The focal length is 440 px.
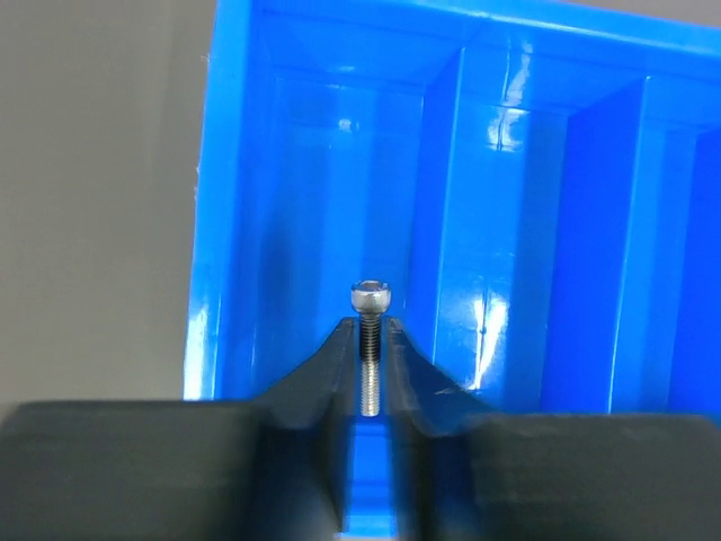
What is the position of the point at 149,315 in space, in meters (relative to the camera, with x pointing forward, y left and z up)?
(0.225, 0.112, -0.022)

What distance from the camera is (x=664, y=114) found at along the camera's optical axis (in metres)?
0.225

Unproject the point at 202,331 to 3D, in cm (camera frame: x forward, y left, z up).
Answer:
(14.9, 5.6, -2.1)

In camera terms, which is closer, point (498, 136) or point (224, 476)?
point (224, 476)

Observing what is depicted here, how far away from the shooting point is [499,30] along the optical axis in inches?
6.40

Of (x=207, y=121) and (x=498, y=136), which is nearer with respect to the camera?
(x=207, y=121)

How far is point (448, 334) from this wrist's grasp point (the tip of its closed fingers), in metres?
0.102

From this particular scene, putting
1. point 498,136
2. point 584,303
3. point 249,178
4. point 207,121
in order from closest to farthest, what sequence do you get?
1. point 207,121
2. point 249,178
3. point 584,303
4. point 498,136

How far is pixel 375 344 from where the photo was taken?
13.5cm

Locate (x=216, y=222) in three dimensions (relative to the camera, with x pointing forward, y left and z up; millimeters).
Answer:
(148, 51, 16)

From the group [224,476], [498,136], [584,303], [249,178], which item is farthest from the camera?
[498,136]

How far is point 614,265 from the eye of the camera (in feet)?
0.643

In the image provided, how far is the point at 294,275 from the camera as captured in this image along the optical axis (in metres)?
0.228

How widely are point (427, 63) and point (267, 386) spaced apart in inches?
6.86

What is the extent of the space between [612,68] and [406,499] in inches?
7.68

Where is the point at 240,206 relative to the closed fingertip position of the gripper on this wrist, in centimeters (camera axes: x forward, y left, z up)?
(1.3, 4.7, 4.3)

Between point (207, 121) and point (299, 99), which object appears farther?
point (299, 99)

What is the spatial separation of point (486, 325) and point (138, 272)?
186mm

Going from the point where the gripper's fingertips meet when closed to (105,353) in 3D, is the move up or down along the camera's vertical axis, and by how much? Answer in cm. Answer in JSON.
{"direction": "down", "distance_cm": 2.3}

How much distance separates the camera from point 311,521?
0.221 ft

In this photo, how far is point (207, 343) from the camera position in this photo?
14.9 cm

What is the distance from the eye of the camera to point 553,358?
0.782 ft

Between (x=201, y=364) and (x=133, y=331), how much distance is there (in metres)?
0.099

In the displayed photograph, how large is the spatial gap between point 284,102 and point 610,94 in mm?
158

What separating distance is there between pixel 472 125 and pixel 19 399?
272 mm

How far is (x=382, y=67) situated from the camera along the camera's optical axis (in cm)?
20.0

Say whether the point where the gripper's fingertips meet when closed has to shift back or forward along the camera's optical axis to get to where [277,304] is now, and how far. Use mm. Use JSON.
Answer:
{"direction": "forward", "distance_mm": 79}
